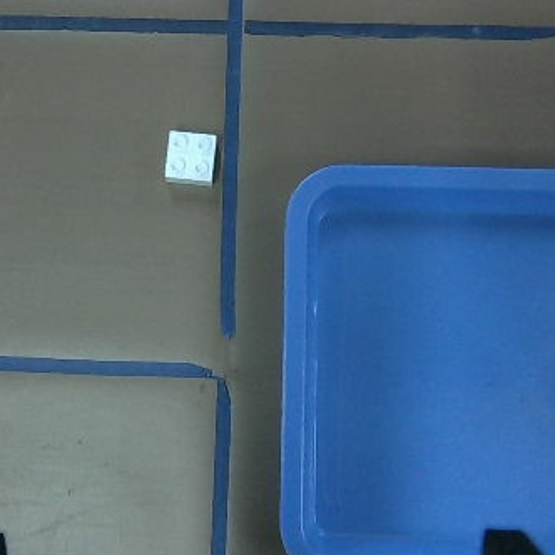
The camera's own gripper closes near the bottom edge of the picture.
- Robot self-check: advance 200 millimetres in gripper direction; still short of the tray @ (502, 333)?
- Yes.
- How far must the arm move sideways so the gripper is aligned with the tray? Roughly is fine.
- 199 millimetres right.
